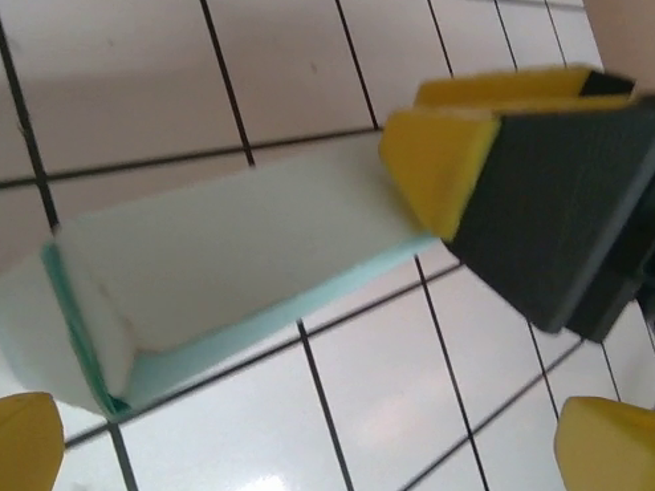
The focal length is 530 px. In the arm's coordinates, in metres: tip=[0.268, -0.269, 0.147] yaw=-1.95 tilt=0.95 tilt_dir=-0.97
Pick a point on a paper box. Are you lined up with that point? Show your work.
Paper box: at (224, 267)
Spot straight below the gripper: (84, 398)
Gap right in the picture ≈ -0.009 m (measured in the arm's xy plane; from this camera angle, the point appears right of the landing spot)
Gap up in the picture ≈ 0.030 m
Picture right, in the arm's axes = (cos(yaw), sin(yaw)) = (cos(-1.95), sin(-1.95)) = (-0.370, -0.929)
Picture up, in the arm's axes = (-sin(yaw), cos(yaw)) = (0.929, -0.370)
Move = gap right · picture right + gap up · picture up = -0.009 · (-0.370, -0.929) + 0.030 · (0.929, -0.370) = (0.031, -0.003) m
Target = tip + move = (0.268, -0.269) + (0.031, -0.003) = (0.299, -0.272) m
Length of the move = √(0.031² + (-0.003)²) = 0.031 m
Lined up (within 0.02 m)? 0.031 ≥ 0.02, so no
